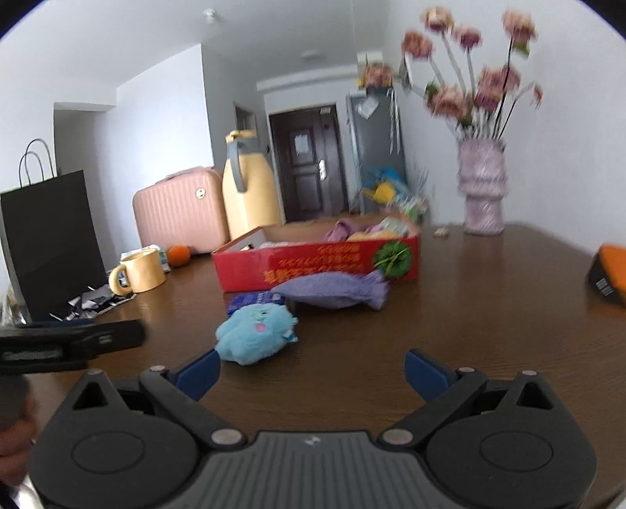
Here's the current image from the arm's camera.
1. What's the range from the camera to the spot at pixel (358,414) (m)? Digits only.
0.203
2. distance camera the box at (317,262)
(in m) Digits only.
0.434
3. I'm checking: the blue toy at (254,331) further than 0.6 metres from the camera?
no
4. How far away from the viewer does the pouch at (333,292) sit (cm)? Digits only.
34.2
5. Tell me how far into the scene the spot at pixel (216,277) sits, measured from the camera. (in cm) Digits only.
58.2
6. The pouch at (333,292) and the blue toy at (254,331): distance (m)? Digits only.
0.108
